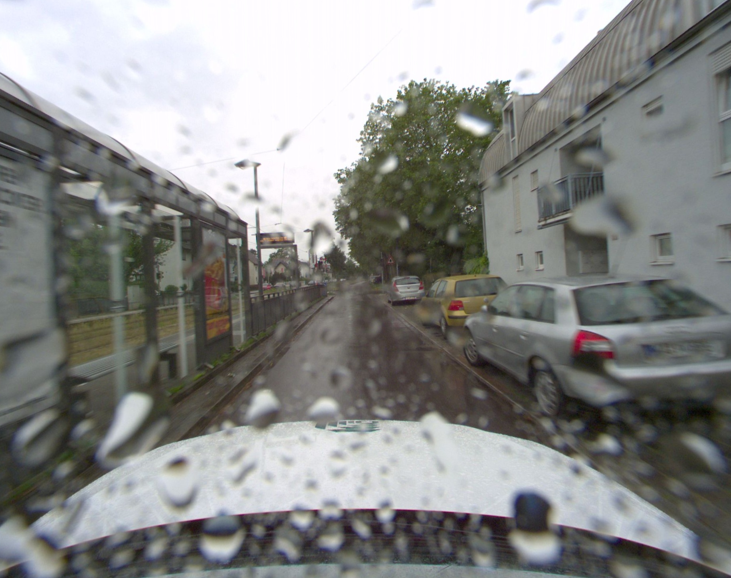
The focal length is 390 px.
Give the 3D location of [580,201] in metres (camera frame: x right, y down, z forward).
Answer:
(5.77, -2.35, 10.81)

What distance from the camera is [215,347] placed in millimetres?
6193

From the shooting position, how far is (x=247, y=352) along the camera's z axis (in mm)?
7576

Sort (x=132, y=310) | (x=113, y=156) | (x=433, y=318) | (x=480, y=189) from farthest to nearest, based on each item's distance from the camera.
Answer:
(x=480, y=189) → (x=433, y=318) → (x=132, y=310) → (x=113, y=156)

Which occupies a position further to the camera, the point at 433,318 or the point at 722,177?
the point at 433,318

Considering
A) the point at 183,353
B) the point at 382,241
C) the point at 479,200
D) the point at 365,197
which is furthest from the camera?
the point at 382,241

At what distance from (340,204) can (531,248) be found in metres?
44.7

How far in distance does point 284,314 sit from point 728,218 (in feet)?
35.3

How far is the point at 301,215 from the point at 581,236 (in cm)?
3924

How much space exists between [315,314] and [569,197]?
10.2 meters

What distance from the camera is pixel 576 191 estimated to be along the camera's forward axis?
10808 millimetres

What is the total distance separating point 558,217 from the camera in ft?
37.6

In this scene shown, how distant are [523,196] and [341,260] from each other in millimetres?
47749

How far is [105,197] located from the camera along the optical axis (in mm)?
3363

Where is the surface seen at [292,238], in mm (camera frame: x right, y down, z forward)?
(-3226, -2163, 16682)

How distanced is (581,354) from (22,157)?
4507 mm

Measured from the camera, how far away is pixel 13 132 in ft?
7.96

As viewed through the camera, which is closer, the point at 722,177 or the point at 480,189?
the point at 722,177

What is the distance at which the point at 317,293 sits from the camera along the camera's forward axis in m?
24.4

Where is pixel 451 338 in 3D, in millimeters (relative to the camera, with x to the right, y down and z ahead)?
(1949, 1141, 9192)

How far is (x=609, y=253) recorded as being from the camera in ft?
35.0

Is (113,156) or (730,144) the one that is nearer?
(113,156)

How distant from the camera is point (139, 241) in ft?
13.8
